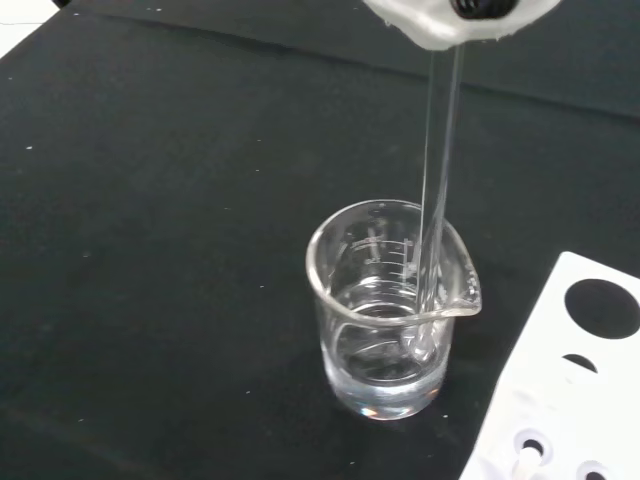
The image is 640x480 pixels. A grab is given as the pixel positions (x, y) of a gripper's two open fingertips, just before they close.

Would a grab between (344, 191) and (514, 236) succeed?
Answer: No

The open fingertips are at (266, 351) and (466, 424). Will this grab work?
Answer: No

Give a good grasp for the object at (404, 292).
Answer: [[293, 291], [492, 300]]

